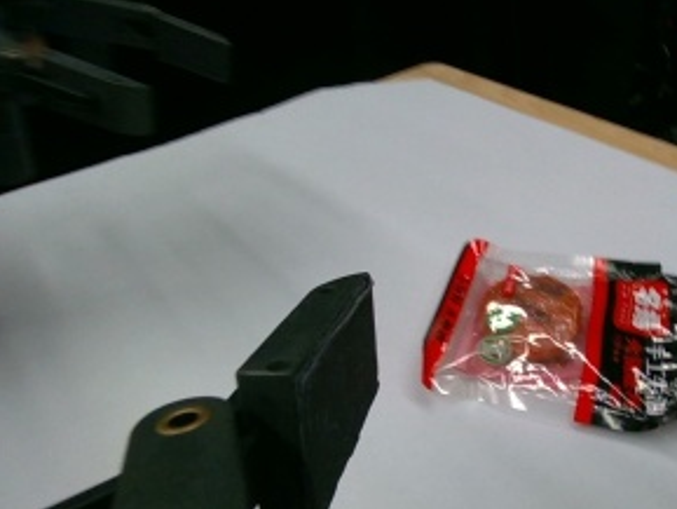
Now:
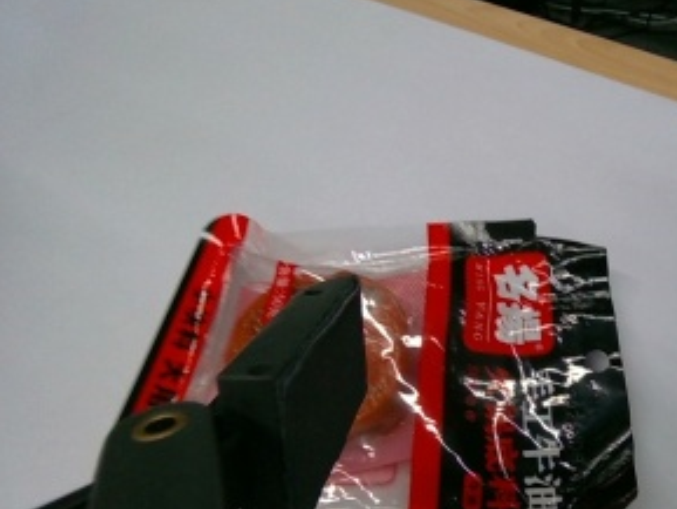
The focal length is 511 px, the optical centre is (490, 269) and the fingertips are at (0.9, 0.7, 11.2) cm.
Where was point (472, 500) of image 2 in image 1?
[614, 402]
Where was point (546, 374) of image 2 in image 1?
[662, 348]
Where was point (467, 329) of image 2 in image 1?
[616, 317]
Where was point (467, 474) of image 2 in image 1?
[612, 389]
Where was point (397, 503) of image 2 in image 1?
[570, 397]
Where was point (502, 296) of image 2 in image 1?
[637, 303]
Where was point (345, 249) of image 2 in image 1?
[546, 265]
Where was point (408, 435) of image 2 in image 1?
[579, 363]
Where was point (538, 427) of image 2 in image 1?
[655, 372]
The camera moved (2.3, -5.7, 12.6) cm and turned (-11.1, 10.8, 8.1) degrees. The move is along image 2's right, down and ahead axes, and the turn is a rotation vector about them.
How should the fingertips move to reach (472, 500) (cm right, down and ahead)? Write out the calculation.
Match in image 1: (614, 402)
Lens distortion: small
Without the rotation = (614, 402) rotated by (11.1, -10.8, -8.1) degrees = (523, 287)
Disparity in y = 287 - 500 = -213 px
Pixels from centre = 287 - 269 = 18 px
Depth = (focal length × move down - pixels from centre × move ahead) / disparity = (511 × (-5.7) - 18 × 12.6) / (-213) = (-2912.7 - 226.8) / (-213) = -3139.5 / (-213) = 14.7 cm
Right of the camera = (x - centre x) × depth / focal length = (472 - 490) × 14.7 / 511 = -0.5 cm
Down from the camera = (y - centre y) × depth / focal length = (500 - 269) × 14.7 / 511 = 6.6 cm
From the fingertips = (right, down, depth) - fingertips = (-0.5, 6.6, 14.7) - (0.9, 0.7, 11.2) = (-1.4, 5.9, 3.5) cm
Would the fingertips close on that exact spot? no
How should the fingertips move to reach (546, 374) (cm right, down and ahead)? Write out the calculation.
Match in image 1: (662, 348)
Lens distortion: small
Without the rotation = (662, 348) rotated by (11.1, -10.8, -8.1) degrees = (561, 230)
Disparity in y = 230 - 374 = -144 px
Pixels from centre = 230 - 269 = -39 px
Depth = (focal length × move down - pixels from centre × move ahead) / disparity = (511 × (-5.7) - (-39) × 12.6) / (-144) = (-2912.7 - (-491.4)) / (-144) = -2421.3 / (-144) = 16.8 cm
Right of the camera = (x - centre x) × depth / focal length = (546 - 490) × 16.8 / 511 = 1.8 cm
Down from the camera = (y - centre y) × depth / focal length = (374 - 269) × 16.8 / 511 = 3.5 cm
From the fingertips = (right, down, depth) - fingertips = (1.8, 3.5, 16.8) - (0.9, 0.7, 11.2) = (0.9, 2.8, 5.6) cm
Would the fingertips close on that exact spot? no
